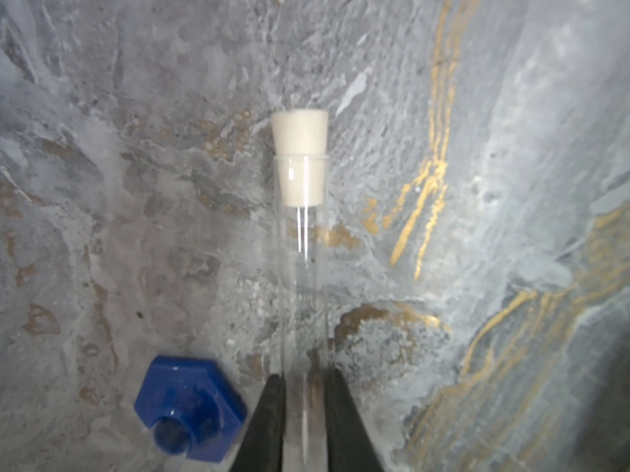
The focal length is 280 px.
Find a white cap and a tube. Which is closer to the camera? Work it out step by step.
White cap: pixel (297, 129), depth: about 7.2 cm
Tube: pixel (302, 336), depth: about 9.5 cm
Compare the depths: 7.2 < 9.5
Closer: white cap
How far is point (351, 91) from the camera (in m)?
0.078
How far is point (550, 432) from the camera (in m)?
0.091
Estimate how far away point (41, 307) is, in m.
0.109
